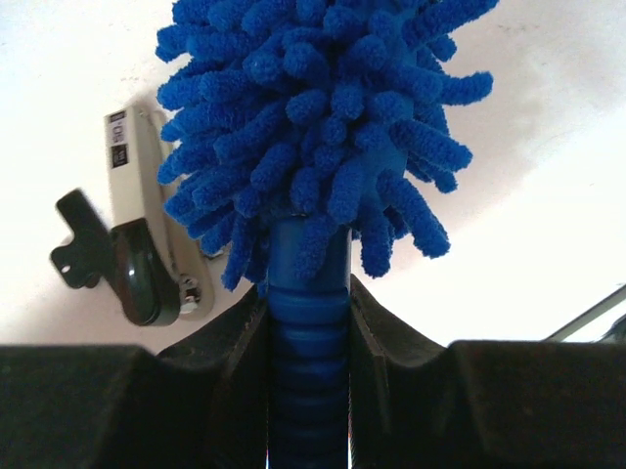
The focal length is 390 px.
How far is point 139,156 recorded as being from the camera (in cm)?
24.4

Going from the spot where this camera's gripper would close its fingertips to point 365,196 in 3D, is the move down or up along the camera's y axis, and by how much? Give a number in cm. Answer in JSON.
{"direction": "up", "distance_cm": 2.8}

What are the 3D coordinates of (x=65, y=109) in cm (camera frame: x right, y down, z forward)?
(-19.7, -9.9, 30.1)

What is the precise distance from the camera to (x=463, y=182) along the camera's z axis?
239 mm

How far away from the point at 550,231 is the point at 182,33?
0.731 feet

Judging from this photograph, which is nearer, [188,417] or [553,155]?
[188,417]

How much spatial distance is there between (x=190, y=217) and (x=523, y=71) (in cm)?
22.1

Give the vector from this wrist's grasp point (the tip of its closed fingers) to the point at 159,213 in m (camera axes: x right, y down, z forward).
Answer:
(-0.097, -0.031, 0.097)

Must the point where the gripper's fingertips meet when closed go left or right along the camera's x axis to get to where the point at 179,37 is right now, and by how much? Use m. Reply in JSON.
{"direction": "left", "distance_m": 0.038}

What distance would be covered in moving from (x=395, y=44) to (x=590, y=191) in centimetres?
18.9

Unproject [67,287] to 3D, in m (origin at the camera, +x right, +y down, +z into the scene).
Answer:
(-0.197, 0.043, 0.305)

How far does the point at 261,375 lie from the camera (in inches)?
3.74

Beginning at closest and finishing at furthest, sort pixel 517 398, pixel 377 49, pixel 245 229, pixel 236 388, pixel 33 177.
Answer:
1. pixel 517 398
2. pixel 236 388
3. pixel 377 49
4. pixel 245 229
5. pixel 33 177

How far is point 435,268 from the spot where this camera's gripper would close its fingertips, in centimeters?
12.4

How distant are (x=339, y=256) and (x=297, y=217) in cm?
1.7

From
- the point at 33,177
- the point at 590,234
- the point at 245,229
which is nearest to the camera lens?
the point at 245,229

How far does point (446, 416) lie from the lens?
46mm

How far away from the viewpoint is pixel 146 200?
23.8 centimetres

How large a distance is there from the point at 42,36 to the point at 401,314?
350mm

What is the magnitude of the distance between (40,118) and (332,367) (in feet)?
1.072

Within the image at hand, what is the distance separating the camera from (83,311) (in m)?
0.302

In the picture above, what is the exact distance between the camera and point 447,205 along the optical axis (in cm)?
24.1

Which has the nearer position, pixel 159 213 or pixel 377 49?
pixel 377 49

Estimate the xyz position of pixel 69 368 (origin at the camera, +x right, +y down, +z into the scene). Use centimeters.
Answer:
(-2.1, 1.2, 3.3)

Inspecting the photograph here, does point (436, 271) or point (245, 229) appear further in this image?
point (436, 271)

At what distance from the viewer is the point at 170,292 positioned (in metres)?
0.235

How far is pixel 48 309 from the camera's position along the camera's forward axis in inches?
12.19
